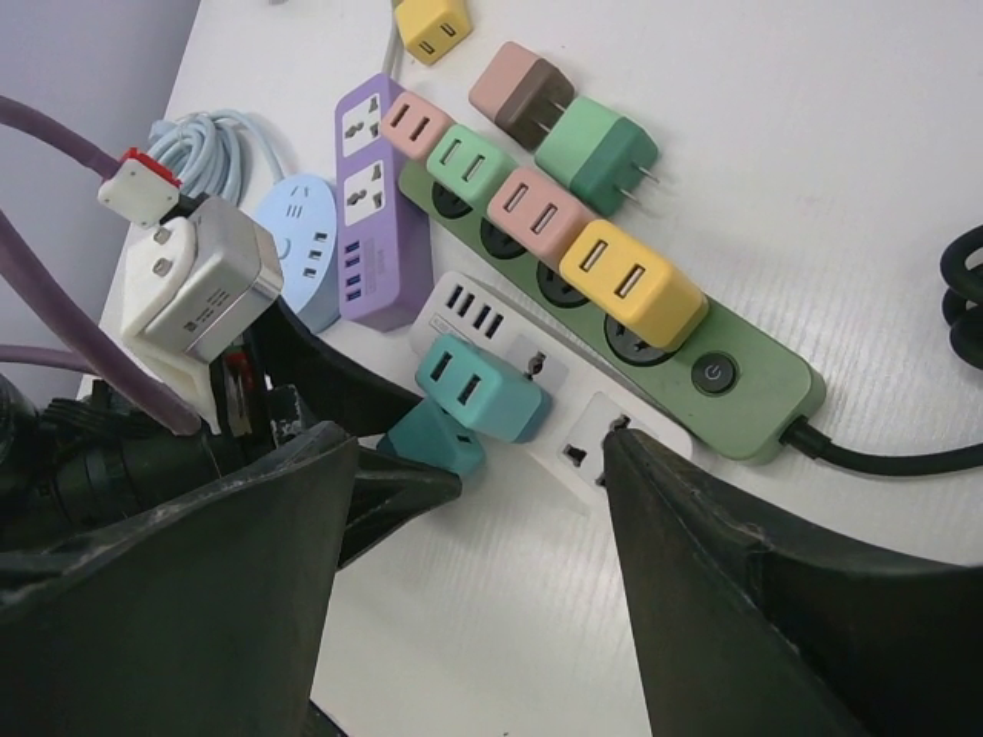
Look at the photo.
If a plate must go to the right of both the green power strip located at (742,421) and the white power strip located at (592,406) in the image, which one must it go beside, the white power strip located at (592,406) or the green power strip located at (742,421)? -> the green power strip
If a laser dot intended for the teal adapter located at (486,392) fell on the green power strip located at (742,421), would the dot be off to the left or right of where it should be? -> right
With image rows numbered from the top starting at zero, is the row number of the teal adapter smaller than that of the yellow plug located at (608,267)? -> no
